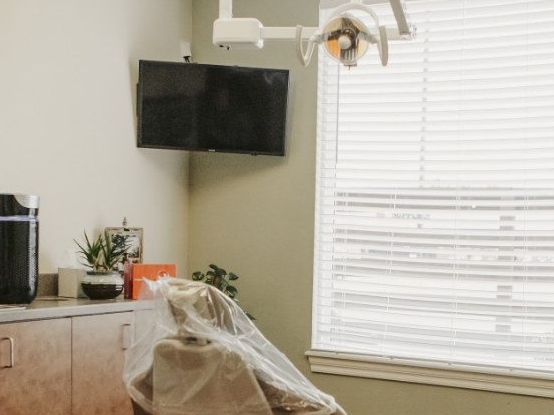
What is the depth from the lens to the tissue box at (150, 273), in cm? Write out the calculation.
Opposite edges: (123, 275), (176, 275)
Actual size across the line of sight ~ 26.5 cm
Size in the image = 176 - 123 = 53 px
Focal length ~ 810 px
Distance from the camera = focal length * actual size / size in the image = 810 * 26.5 / 53 = 405.0 cm
